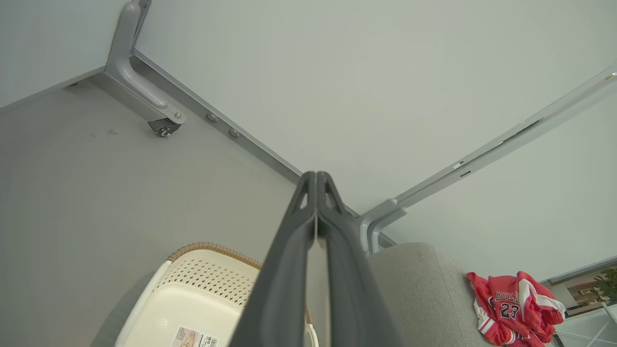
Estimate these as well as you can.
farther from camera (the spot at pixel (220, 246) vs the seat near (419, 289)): The seat near (419, 289)
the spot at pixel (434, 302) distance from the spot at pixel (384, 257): 7.3 inches
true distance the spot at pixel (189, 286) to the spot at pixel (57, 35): 18.9 inches
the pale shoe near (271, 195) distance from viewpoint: Not found
